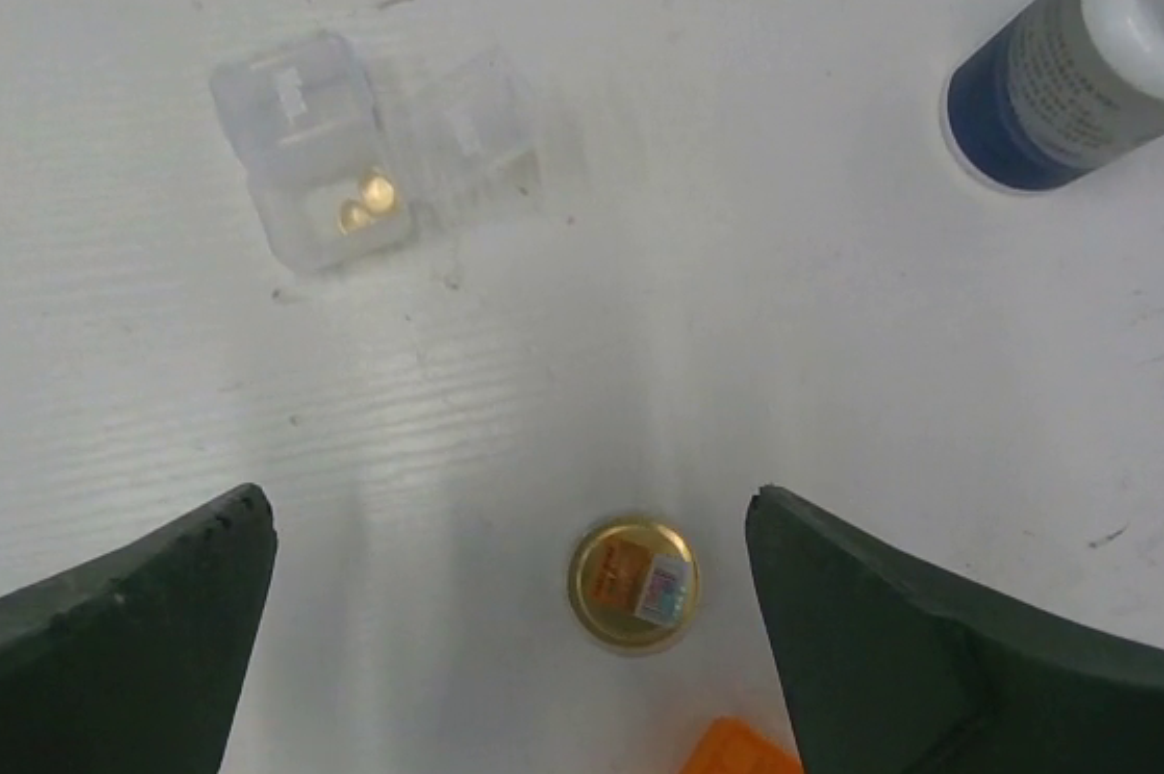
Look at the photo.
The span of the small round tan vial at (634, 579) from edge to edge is four centimetres.
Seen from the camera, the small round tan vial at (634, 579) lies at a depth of twenty-two centimetres.
